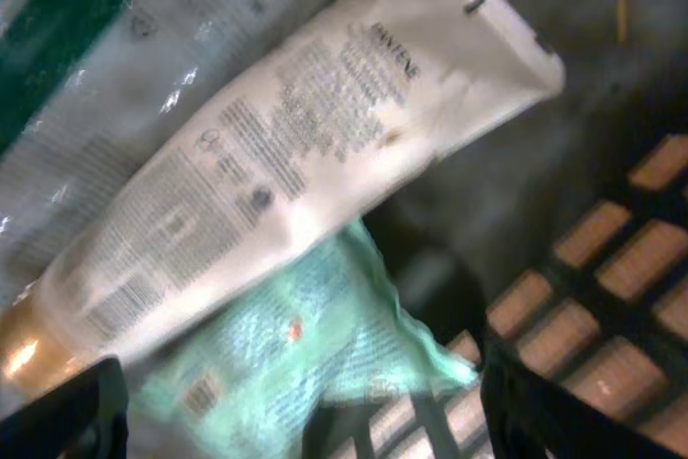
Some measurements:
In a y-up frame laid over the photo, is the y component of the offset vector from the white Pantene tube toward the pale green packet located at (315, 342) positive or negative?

negative

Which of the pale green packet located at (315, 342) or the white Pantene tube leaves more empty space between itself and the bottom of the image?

the white Pantene tube

